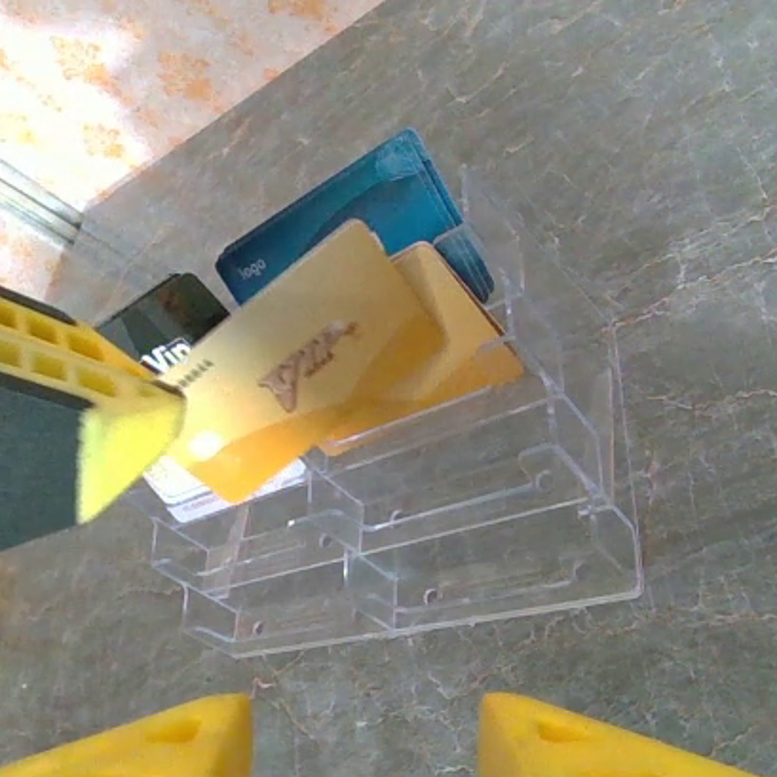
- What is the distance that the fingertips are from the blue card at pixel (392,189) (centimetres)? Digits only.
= 16.9
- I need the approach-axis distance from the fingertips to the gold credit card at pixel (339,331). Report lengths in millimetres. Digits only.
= 143
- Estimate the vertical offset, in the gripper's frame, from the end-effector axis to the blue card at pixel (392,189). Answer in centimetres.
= 4.6 up
